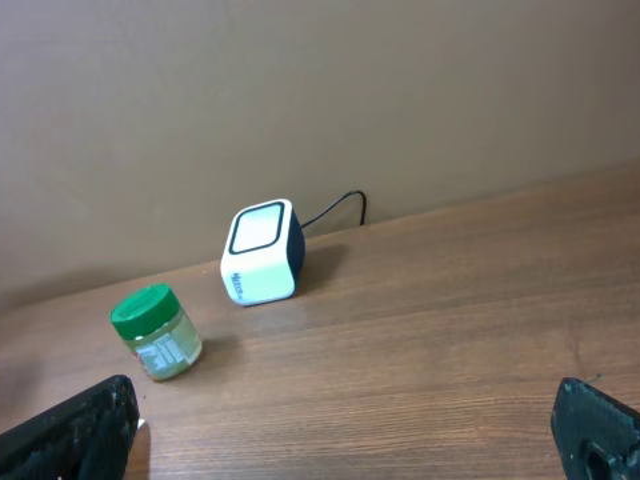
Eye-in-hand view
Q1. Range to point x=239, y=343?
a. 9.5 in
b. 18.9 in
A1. b

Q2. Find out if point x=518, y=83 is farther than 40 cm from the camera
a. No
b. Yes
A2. b

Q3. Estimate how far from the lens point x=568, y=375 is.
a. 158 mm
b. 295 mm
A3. b

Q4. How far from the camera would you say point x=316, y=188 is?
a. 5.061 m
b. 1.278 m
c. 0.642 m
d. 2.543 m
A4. c

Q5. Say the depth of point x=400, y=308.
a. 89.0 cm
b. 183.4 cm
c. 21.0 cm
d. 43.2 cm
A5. d

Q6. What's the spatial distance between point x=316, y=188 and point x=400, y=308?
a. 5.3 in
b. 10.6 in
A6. b

